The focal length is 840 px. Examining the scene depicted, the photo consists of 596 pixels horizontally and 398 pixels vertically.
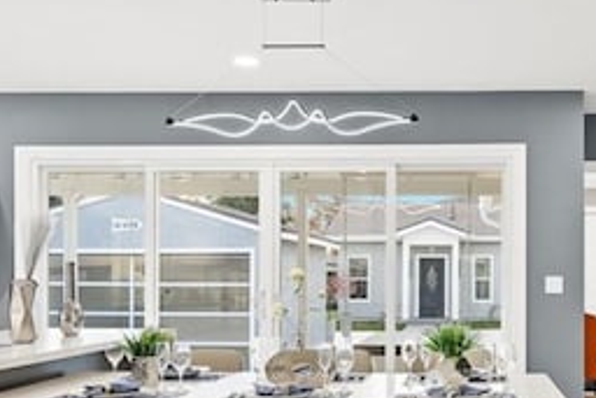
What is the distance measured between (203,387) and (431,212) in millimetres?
2934

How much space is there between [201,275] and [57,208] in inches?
45.6

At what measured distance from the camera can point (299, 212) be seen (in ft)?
20.2

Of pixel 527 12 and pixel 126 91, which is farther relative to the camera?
pixel 126 91

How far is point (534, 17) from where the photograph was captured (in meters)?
4.10

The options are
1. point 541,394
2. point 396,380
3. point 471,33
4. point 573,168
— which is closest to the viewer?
point 541,394

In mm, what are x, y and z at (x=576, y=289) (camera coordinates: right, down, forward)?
(1913, 619, 5519)

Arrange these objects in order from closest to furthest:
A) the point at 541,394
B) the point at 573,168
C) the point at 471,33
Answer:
the point at 541,394
the point at 471,33
the point at 573,168

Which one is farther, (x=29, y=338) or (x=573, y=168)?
(x=573, y=168)

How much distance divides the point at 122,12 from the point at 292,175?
81.6 inches

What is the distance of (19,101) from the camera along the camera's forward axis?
6.45 m

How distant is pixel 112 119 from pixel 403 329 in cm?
256

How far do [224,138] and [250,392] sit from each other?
3.19m

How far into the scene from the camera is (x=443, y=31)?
441 centimetres

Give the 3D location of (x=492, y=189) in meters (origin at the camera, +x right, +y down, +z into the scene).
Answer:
(1.39, -0.07, 5.88)

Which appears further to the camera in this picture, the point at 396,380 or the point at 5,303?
the point at 5,303

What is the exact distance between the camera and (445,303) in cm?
595

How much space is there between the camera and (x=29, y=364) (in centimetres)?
358

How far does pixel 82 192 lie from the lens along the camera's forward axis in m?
6.48

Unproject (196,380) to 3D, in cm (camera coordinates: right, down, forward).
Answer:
(-43, 79, 369)

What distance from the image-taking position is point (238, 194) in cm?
624

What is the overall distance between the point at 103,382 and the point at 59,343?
0.45 m

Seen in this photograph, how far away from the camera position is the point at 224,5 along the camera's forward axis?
417 cm
